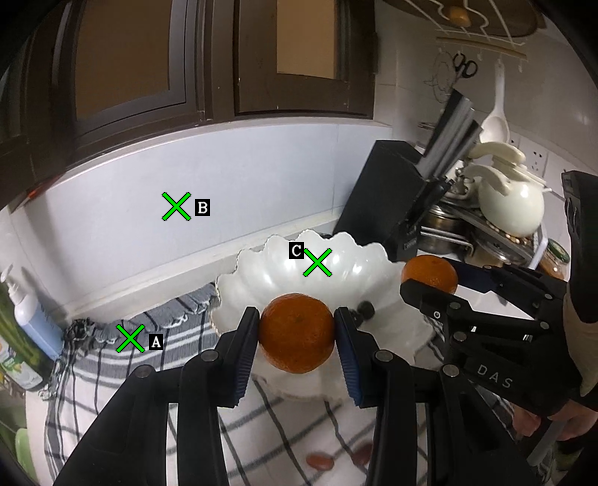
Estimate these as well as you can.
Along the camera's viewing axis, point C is 38.8 centimetres out.
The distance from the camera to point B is 30.3 centimetres.
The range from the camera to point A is 27.4 centimetres.
